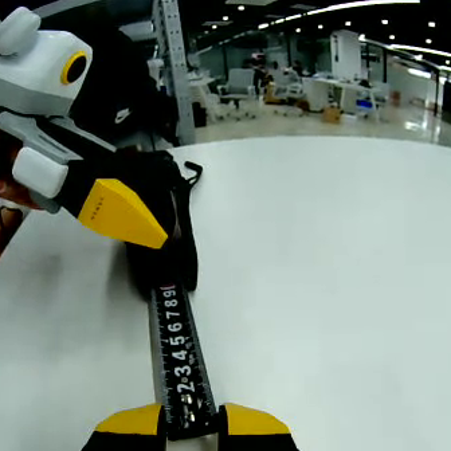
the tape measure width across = 2.5 centimeters
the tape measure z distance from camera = 11.6 centimeters
